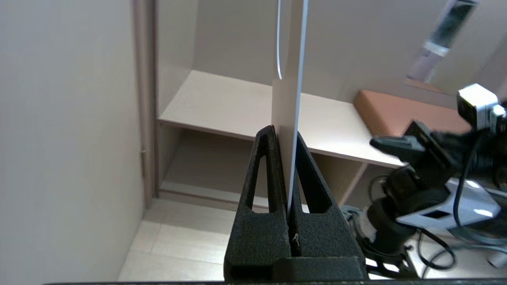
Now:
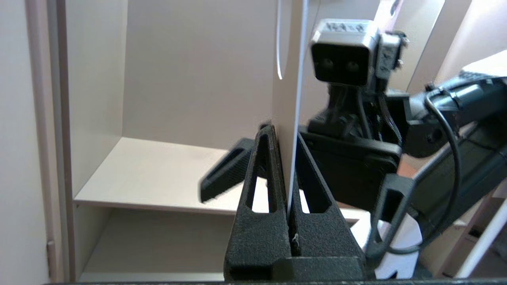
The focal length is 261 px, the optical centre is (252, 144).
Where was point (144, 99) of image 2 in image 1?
[213, 33]
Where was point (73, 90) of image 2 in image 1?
[159, 19]
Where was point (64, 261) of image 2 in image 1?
[151, 168]
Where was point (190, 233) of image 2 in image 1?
[248, 162]
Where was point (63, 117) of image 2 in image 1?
[153, 44]
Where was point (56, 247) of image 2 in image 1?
[147, 155]
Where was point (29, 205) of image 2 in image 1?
[130, 117]
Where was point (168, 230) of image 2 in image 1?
[229, 157]
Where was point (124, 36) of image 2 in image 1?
out of view
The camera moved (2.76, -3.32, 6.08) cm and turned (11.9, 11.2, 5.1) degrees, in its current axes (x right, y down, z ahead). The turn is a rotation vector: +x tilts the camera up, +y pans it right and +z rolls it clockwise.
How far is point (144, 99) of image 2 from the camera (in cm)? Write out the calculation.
In image 1: (213, 33)
Lens distortion: small
With the camera's turn undone = (213, 33) rotated by (-11.9, -11.2, -5.1) degrees = (155, 95)
Parallax in x = 155 − 144 = 11 px
Pixels from centre = 155 − 252 = -97 px
Depth = (focal length × move right − pixels from centre × move ahead) / parallax = (261 × 2.76 − (-97) × 6.08) / 11 = (720.36 − (-589.76)) / 11 = 1310.12 / 11 = 119.1 cm
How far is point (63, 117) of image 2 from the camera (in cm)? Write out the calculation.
In image 1: (153, 44)
Lens distortion: small
With the camera's turn undone = (153, 44) rotated by (-11.9, -11.2, -5.1) degrees = (90, 107)
Parallax in x = 90 − 63 = 27 px
Pixels from centre = 90 − 252 = -162 px
Depth = (focal length × move right − pixels from centre × move ahead) / parallax = (261 × 2.76 − (-162) × 6.08) / 27 = (720.36 − (-984.96)) / 27 = 1705.32 / 27 = 63.2 cm
